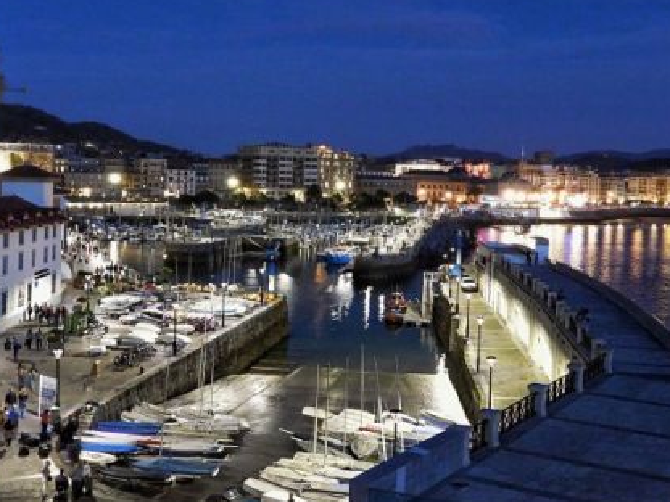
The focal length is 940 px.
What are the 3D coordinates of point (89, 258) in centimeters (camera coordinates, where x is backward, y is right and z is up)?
(-7380, -1948, -58)

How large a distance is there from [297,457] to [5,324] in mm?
20757

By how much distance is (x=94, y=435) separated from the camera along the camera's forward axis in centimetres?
2642

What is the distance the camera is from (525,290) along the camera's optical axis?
45219 millimetres

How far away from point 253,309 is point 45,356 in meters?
19.2

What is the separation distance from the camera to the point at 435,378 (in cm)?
4607

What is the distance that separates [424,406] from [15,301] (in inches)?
768

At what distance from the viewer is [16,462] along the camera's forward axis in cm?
2392

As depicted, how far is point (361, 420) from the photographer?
1251 inches

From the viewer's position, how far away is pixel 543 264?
61.1 m

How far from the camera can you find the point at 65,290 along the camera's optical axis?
57.2 m

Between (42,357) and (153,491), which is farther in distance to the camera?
(42,357)

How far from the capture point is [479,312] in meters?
56.0

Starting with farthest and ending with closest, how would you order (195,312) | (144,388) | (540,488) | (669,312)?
(669,312) → (195,312) → (144,388) → (540,488)

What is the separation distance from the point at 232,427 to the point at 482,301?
107ft

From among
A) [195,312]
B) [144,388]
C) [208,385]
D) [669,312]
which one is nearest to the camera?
[144,388]

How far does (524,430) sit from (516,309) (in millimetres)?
28717

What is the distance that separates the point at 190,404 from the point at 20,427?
423 inches

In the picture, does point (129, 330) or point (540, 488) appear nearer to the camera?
point (540, 488)

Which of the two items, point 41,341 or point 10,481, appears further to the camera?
point 41,341

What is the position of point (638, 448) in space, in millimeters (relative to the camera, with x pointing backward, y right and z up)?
(-19020, 5985, -3893)

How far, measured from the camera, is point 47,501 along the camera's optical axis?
21270mm

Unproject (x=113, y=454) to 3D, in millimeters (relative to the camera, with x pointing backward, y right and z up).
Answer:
(-25127, -5944, -5466)
